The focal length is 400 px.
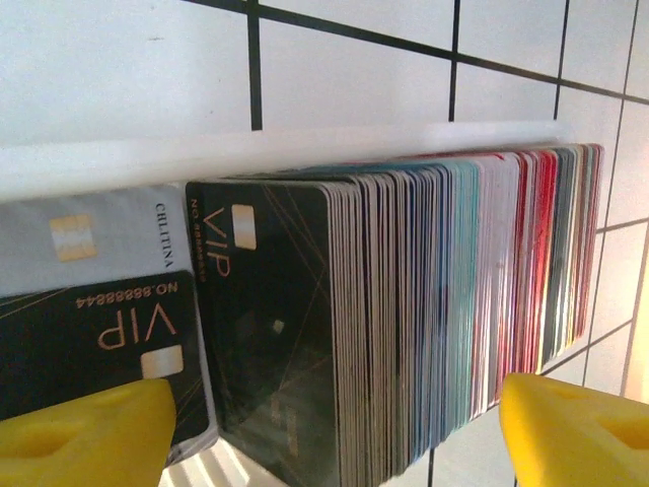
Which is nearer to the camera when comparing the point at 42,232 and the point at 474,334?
the point at 42,232

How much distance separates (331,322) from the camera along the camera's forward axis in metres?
0.087

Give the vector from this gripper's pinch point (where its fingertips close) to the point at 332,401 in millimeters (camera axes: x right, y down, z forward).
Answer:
(0, 1, -1)

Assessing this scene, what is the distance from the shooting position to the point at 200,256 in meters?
0.112

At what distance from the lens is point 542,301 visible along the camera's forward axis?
0.473ft

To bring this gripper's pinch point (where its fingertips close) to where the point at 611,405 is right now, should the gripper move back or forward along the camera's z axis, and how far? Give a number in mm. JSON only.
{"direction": "back", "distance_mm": 22}

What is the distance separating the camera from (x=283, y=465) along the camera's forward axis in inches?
4.36

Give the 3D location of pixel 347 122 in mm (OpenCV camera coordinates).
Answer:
(9, -47, 151)

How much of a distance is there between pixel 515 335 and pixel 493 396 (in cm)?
2.2

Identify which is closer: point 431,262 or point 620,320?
point 431,262

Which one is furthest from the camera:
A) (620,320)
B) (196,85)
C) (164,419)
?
(620,320)

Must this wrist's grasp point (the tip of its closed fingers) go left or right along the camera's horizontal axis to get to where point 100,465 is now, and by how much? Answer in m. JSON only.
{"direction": "left", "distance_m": 0.039}

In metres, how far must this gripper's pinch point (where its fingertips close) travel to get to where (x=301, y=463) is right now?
0.027

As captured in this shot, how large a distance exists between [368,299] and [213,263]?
0.145 ft

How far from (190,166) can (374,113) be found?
7.7 centimetres

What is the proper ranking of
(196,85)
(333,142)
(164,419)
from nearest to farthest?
(164,419) < (196,85) < (333,142)

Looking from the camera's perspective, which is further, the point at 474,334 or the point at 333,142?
the point at 333,142

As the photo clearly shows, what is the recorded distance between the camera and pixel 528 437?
78 millimetres

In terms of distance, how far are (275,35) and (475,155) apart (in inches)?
2.93

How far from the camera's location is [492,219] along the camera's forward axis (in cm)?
11.7

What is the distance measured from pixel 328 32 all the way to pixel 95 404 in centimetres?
13.2

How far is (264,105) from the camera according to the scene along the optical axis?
13.1 cm

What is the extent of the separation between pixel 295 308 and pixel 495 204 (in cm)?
6.8

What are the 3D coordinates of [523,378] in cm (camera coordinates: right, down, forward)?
(4.1, 2.7, 8.2)

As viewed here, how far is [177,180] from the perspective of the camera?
118 millimetres

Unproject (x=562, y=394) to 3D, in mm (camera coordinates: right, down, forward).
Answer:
(45, 28, 75)

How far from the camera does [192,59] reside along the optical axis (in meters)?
0.116
